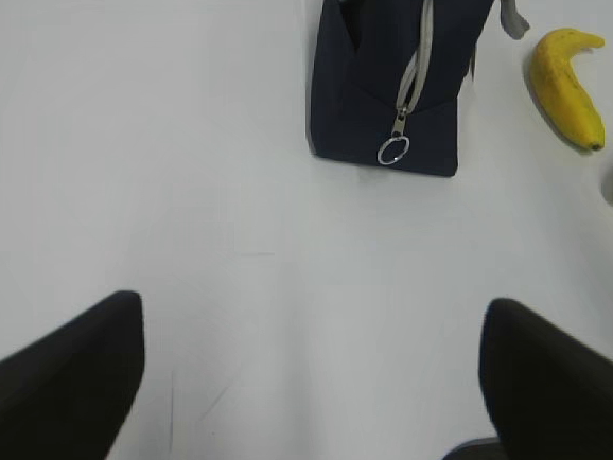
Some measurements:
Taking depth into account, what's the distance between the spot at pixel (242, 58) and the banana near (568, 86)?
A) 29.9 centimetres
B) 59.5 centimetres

A)

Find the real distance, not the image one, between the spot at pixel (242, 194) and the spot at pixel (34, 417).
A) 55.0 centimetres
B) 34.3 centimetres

B)

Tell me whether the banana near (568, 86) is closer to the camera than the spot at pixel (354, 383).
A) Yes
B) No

B)

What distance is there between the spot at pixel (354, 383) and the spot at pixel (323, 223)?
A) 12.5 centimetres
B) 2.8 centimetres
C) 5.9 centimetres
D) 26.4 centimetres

A)

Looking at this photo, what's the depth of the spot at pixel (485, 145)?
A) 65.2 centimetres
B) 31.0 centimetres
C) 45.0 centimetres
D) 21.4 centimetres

C)

